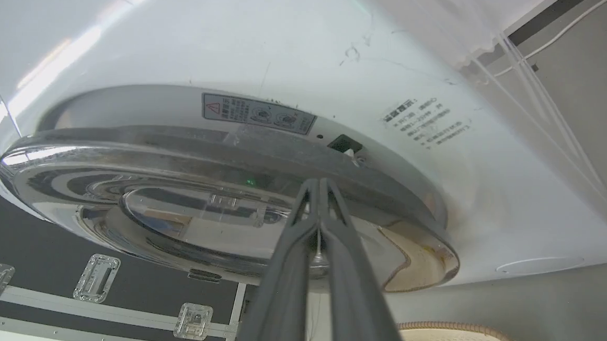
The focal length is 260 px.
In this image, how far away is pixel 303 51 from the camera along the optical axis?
116 millimetres

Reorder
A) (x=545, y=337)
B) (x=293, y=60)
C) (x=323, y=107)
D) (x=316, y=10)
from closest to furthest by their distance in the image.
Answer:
(x=316, y=10) → (x=293, y=60) → (x=323, y=107) → (x=545, y=337)

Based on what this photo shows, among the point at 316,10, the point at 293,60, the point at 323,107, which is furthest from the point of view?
the point at 323,107

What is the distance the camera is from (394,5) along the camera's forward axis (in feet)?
0.305

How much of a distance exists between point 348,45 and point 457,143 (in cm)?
9.3

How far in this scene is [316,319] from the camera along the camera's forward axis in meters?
0.902

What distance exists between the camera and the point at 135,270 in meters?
0.862

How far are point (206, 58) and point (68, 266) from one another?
3.240 ft

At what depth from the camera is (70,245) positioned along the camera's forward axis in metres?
0.784

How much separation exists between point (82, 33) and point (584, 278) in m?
0.652

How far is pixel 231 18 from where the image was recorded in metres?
0.107

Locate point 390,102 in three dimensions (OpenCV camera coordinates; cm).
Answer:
(4.6, -3.6, 13.3)

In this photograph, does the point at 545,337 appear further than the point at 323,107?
Yes

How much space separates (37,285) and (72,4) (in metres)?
0.971

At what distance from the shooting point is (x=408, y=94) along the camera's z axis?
12.6cm

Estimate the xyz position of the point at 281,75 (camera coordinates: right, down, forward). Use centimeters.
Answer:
(-1.1, -4.8, 12.8)

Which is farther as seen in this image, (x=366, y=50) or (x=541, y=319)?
(x=541, y=319)

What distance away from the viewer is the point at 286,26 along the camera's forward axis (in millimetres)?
106

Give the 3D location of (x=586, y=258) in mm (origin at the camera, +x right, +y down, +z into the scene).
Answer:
(366, 114, 299)

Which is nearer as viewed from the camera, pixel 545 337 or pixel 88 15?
pixel 88 15

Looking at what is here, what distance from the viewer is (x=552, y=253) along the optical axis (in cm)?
29.7

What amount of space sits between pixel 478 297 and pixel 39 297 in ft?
3.643
